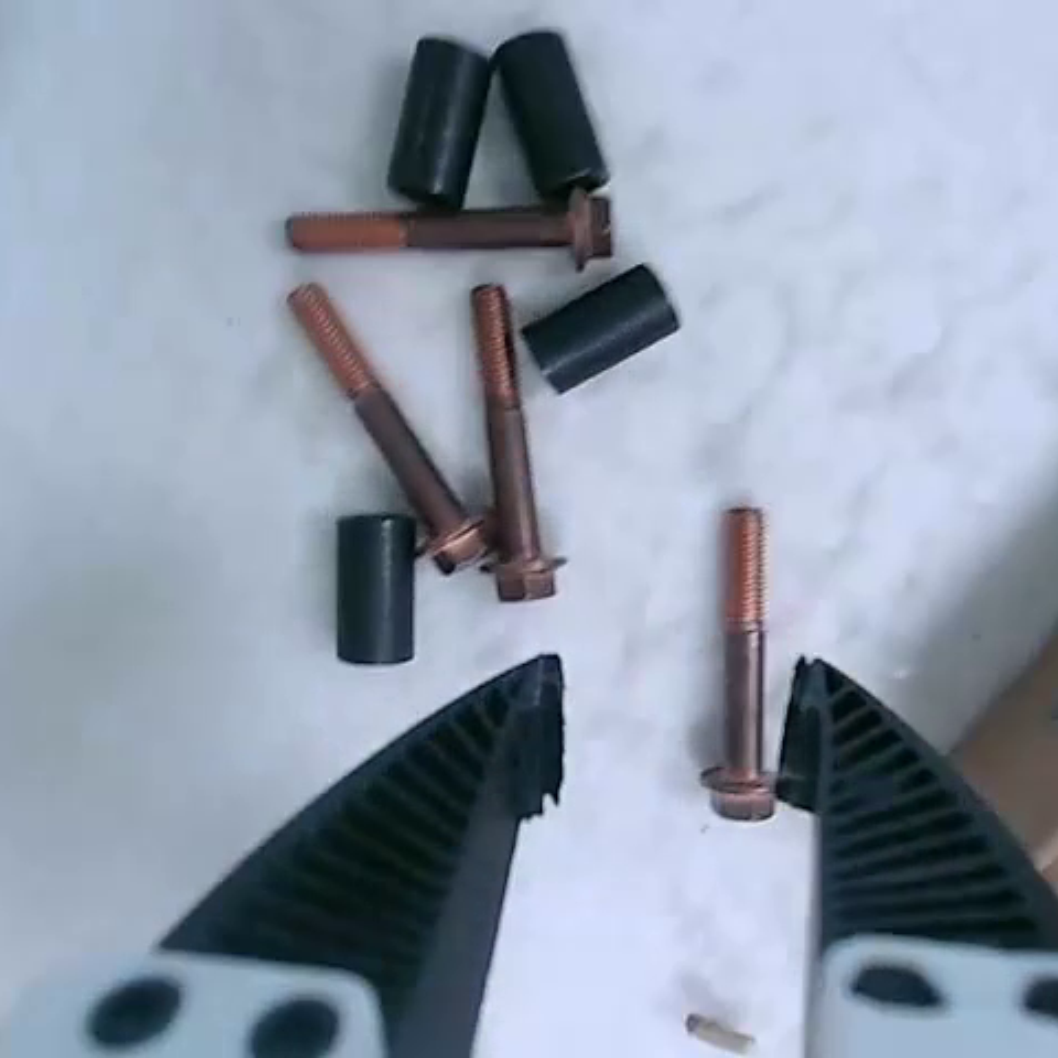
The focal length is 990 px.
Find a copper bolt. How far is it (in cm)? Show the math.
Location: (739, 783)
Endpoints: (728, 512), (738, 818)
Span in the image = √((738 − 728)² + (818 − 512)²) = 306 px
Real span ≈ 7.3 cm
Distance from the camera = focal length × real span / span in the image = 990 × 7.3 / 306 = 23.6 cm
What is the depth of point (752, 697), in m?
0.241
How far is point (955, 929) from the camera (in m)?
0.085
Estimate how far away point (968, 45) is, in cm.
24.1
